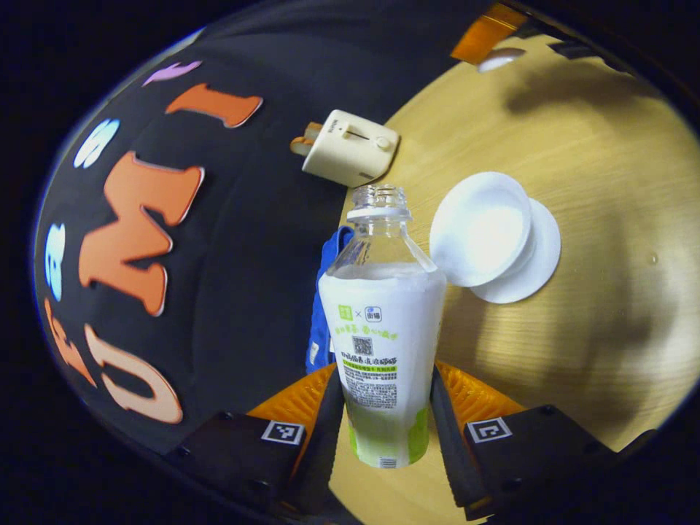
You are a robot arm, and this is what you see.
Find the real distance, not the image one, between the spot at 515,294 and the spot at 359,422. It comes to 14.3 cm.
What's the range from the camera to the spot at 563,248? Close to 11.1 cm.
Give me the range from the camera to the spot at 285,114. 44.8 cm, roughly.
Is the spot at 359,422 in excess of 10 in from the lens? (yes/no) No
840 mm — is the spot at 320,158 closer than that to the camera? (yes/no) Yes
